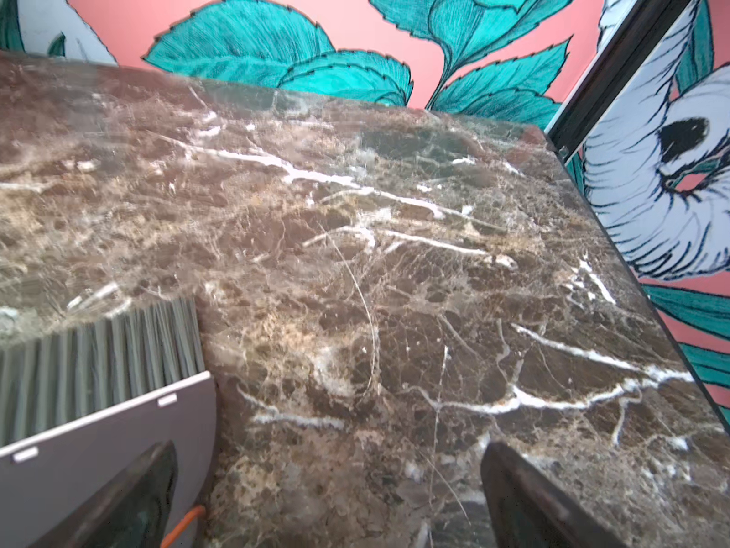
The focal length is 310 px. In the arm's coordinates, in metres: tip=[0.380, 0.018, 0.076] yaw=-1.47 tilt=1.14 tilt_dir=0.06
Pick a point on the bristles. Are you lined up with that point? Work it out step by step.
Bristles: at (49, 361)
Spot straight below the gripper: (309, 491)
Error right in the image ~ -0.142 m
Error up in the image ~ 0.055 m
Image right, in the arm's axes = (cos(yaw), sin(yaw)) = (cos(-1.47), sin(-1.47)) = (0.101, -0.995)
Image up, in the arm's axes = (-sin(yaw), cos(yaw)) = (0.995, 0.101)
Move = error right * image right + error up * image up = -0.142 * (0.101, -0.995) + 0.055 * (0.995, 0.101) = (0.040, 0.147) m
Target = tip + move = (0.380, 0.018) + (0.040, 0.147) = (0.420, 0.165) m
Length of the move = sqrt(0.040**2 + 0.147**2) = 0.152 m
Lined up (within 0.02 m)? 0.152 >= 0.02, so no
